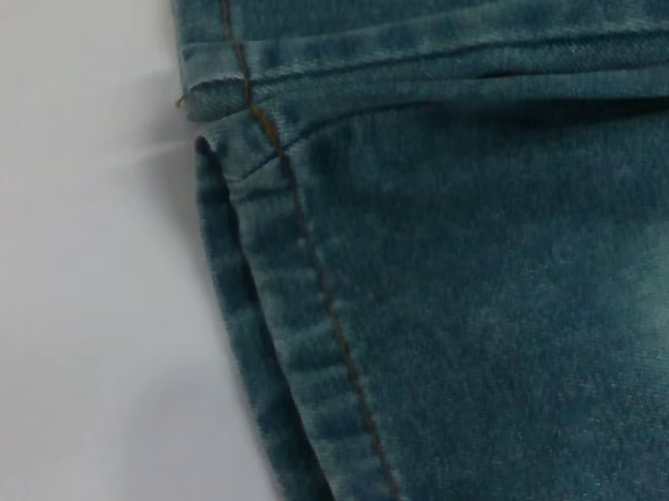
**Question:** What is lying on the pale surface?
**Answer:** A blue denim garment

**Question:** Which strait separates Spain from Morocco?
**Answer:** The Strait of Gibraltar

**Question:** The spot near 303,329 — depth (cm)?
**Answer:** 22.2

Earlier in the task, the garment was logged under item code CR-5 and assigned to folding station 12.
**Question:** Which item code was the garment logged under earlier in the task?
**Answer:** The garment was logged under item code CR-5.

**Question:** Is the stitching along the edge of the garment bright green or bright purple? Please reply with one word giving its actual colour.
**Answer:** Brown

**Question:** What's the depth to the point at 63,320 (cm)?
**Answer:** 22.7

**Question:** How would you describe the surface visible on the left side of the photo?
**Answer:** A plain, whitish surface

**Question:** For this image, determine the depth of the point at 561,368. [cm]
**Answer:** 22.2

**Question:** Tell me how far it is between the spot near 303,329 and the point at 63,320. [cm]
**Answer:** 6.2

